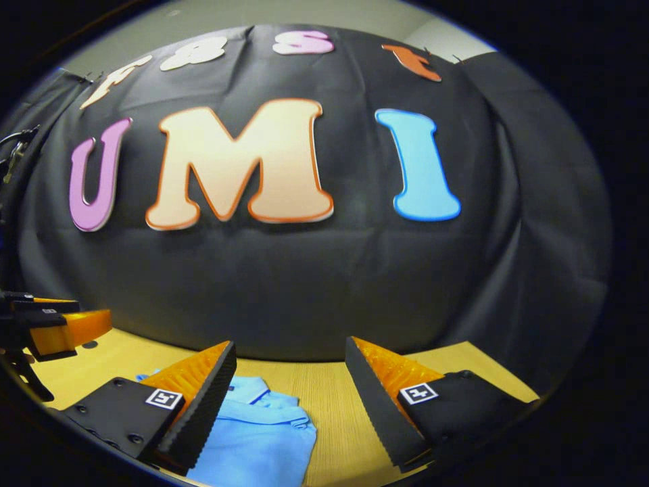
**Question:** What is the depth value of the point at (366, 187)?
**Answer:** 0.380 m

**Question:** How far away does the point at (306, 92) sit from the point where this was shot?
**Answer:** 0.373 m

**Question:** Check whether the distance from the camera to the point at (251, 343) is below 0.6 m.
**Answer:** yes

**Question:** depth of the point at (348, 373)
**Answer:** 0.358 m

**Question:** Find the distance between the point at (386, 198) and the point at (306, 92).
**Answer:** 0.325 m

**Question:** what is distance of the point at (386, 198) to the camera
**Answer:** 0.384 m

